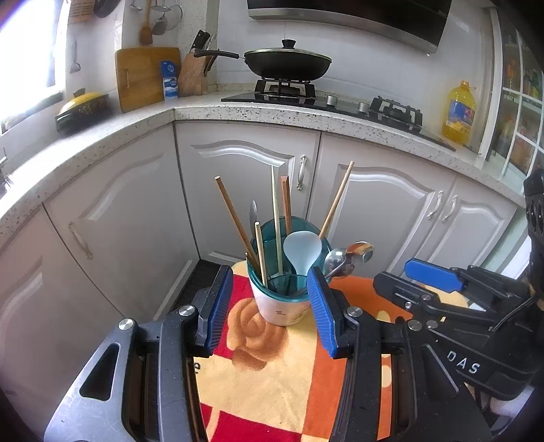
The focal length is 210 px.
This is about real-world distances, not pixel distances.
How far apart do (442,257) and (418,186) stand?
0.38 meters

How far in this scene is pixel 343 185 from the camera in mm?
266

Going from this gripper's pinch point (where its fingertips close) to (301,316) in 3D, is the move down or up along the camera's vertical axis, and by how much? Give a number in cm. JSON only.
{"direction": "down", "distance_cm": 11.0}

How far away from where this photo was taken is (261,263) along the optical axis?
23.7cm

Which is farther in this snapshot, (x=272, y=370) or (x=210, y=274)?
(x=210, y=274)

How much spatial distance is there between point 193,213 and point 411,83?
1199mm

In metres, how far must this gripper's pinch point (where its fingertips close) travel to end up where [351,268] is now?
0.16

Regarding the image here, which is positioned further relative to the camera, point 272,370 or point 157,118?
point 157,118

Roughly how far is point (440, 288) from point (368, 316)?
117mm

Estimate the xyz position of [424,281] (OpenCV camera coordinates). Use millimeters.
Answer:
(135, 51, 140)

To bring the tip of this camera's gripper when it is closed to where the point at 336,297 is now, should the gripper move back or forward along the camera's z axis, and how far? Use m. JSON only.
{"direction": "back", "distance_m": 0.041}

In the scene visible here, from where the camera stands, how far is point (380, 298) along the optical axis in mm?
359

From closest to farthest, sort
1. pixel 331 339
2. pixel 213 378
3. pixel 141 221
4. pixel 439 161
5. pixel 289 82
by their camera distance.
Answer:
pixel 331 339
pixel 213 378
pixel 439 161
pixel 141 221
pixel 289 82

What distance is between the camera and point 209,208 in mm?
753

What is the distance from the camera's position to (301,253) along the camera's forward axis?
0.974 ft

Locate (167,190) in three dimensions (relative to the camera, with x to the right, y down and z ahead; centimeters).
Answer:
(-33.9, -10.6, 63.8)

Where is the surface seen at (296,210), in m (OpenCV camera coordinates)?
(0.087, -0.039, 0.662)

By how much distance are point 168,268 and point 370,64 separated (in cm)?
126.8

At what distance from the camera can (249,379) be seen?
24.5 cm

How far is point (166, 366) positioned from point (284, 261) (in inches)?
10.70

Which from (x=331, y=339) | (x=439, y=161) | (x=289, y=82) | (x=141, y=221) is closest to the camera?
(x=331, y=339)

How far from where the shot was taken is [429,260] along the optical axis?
64.6 centimetres

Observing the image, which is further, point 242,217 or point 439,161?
point 242,217

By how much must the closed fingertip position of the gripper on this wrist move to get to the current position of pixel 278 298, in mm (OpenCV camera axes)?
(12, 57, 112)

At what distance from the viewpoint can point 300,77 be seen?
596 millimetres

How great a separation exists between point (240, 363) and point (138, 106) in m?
0.92

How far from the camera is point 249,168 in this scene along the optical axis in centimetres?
61.0
